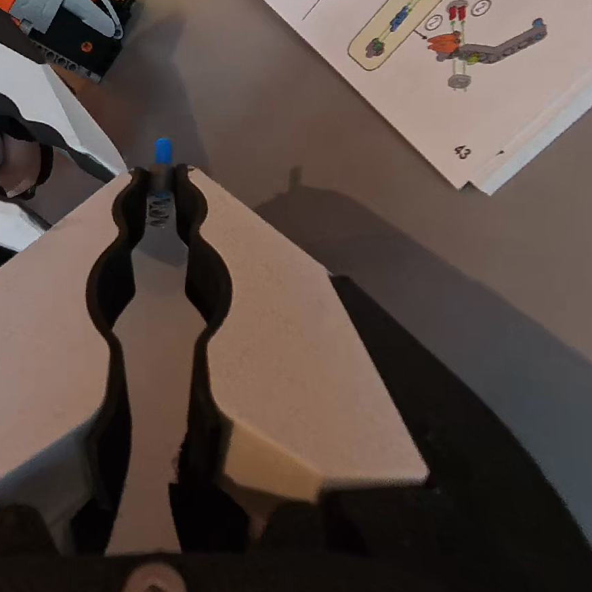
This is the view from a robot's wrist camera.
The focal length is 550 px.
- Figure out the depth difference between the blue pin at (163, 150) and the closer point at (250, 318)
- Around 5.3 cm
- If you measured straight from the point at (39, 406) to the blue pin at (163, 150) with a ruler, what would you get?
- Around 9.1 cm
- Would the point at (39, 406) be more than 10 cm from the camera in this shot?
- No
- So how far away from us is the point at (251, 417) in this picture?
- Around 7.5 cm
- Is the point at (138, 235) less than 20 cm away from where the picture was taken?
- Yes
